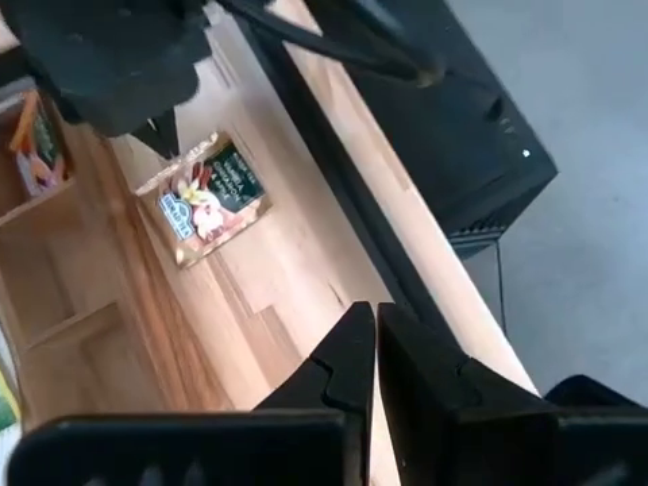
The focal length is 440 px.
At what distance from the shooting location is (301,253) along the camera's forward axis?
28.1cm

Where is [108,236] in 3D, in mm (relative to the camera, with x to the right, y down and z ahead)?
(-128, -4, 263)

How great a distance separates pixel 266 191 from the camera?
291 mm

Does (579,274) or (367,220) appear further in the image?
(579,274)

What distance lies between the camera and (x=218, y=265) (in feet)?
0.960

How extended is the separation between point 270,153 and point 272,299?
0.319 ft

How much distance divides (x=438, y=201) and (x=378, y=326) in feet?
1.710

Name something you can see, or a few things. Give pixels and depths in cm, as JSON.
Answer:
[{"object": "reddish packet", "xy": [34, 142], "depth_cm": 28.8}, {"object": "black frame rail", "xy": [331, 158], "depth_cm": 28.3}]

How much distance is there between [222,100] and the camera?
308 mm

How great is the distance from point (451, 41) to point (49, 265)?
584 mm

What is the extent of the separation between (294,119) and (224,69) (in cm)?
6.8

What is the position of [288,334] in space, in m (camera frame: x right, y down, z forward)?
(-0.022, 0.057, 0.276)

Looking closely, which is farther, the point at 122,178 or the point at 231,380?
the point at 122,178

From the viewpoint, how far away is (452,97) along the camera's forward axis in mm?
607

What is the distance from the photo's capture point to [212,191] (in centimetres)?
29.7

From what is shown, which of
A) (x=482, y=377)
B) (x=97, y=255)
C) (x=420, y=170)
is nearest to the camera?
(x=482, y=377)

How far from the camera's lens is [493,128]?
590mm

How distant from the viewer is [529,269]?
3.298 feet
